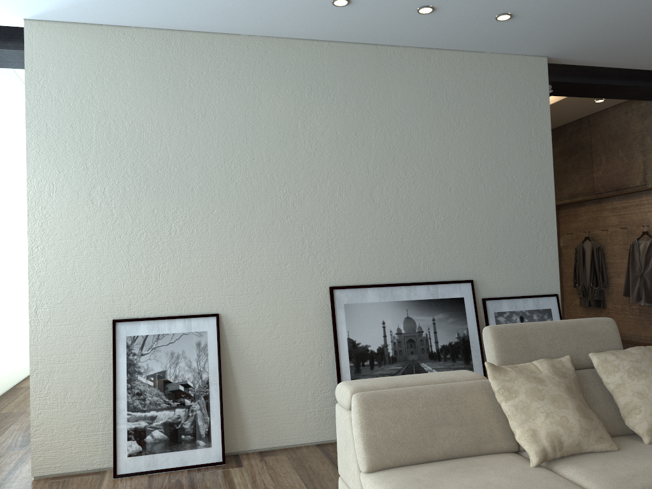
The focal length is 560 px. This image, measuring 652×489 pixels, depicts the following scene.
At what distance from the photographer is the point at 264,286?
406 centimetres

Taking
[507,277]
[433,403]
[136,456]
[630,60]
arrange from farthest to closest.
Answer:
[630,60] > [507,277] > [136,456] > [433,403]

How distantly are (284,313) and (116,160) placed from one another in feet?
5.17

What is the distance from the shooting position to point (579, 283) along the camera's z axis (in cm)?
710

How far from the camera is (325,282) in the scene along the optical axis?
165 inches

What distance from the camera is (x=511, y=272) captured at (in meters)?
4.60

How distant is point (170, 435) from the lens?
3.70 metres

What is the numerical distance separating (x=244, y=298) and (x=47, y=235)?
136cm

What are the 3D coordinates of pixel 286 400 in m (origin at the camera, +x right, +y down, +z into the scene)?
(-0.28, 1.12, 4.06)

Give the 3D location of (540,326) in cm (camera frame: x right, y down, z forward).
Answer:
(113, 43, 297)

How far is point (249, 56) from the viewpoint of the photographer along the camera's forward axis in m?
4.12

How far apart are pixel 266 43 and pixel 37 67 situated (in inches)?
61.5

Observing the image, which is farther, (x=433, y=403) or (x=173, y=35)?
(x=173, y=35)

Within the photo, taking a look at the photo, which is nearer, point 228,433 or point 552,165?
point 228,433

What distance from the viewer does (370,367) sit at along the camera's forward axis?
4118 mm

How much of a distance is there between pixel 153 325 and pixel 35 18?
2176mm

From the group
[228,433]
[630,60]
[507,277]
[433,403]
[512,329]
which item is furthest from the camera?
[630,60]

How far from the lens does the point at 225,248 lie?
158 inches

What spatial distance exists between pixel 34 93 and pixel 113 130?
53 centimetres

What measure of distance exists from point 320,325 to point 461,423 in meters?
1.70

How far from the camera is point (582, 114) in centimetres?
679

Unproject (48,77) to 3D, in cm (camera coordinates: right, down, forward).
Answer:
(-185, -111, 375)
